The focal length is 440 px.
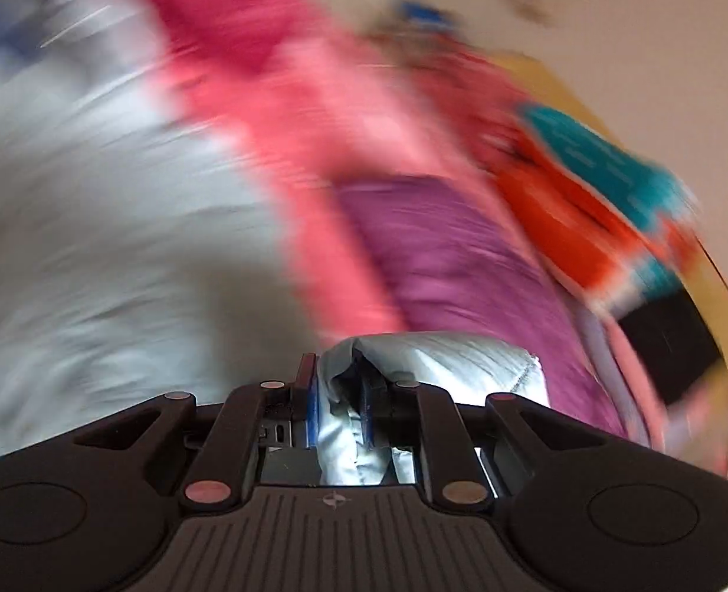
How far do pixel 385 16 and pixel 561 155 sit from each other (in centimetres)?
177.9

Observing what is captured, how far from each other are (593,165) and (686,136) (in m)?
0.82

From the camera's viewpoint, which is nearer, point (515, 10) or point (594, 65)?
point (594, 65)

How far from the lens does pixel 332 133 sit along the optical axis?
522 millimetres

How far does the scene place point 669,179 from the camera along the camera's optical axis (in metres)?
0.85

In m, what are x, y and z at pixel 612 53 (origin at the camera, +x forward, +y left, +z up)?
(1.573, -1.187, 1.099)

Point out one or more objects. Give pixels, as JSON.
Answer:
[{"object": "jacket", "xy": [69, 239]}]

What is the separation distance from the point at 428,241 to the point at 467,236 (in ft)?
0.30

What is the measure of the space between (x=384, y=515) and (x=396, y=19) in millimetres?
2635

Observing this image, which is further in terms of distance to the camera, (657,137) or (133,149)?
(657,137)

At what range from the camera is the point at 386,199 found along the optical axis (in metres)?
0.38

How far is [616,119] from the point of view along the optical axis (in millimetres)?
1548

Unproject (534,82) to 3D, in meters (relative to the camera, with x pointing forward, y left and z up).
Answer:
(1.737, -0.799, 0.965)

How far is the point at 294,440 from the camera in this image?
100mm

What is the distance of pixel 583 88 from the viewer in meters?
1.67

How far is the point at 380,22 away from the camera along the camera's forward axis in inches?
89.46

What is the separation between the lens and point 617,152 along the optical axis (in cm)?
99.3

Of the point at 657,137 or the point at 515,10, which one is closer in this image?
the point at 657,137
